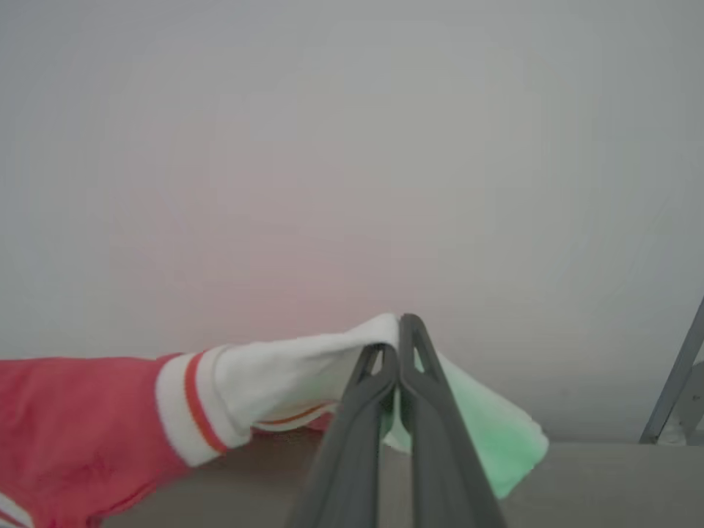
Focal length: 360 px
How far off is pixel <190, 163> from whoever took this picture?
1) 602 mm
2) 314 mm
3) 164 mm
2

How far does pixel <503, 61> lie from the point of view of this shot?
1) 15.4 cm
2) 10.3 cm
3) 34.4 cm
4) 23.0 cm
4

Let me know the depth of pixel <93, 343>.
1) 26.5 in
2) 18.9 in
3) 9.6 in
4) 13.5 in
2

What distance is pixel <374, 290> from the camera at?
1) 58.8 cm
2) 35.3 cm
2

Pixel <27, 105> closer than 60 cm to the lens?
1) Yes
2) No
1

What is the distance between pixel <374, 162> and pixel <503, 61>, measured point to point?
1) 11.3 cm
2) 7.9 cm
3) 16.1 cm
1

